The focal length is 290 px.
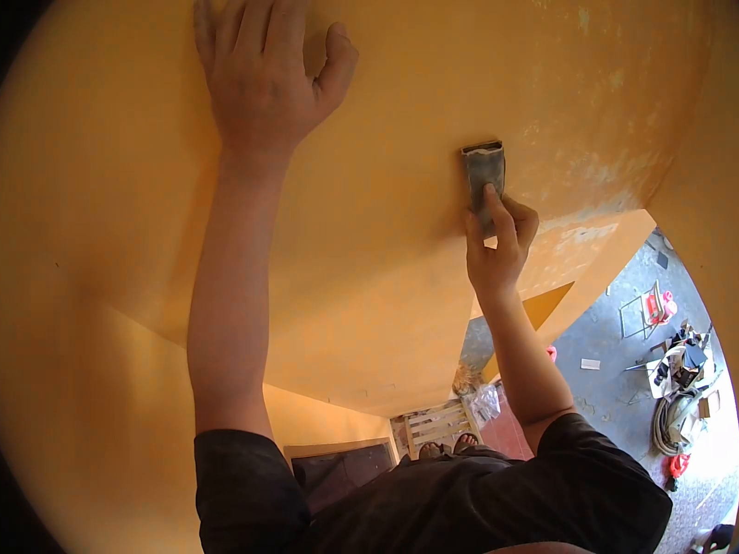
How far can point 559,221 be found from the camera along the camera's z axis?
14.52 inches

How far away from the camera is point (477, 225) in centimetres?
30.8

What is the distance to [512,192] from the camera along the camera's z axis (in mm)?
300

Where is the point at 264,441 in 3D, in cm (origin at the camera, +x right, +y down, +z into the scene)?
(-10.9, 16.4, 23.7)

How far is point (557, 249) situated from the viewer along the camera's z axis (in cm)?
55.3

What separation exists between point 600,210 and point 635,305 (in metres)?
4.033

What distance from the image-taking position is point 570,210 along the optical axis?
0.351m

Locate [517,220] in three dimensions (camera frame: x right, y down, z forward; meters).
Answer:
(0.164, -0.063, 0.281)

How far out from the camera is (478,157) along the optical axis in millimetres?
237

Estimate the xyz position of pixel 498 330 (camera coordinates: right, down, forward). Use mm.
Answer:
(163, 69, 329)

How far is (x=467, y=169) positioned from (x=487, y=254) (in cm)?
10.4

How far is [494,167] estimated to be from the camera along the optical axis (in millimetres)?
250

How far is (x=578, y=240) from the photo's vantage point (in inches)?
21.11

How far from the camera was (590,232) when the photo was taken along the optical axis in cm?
52.1
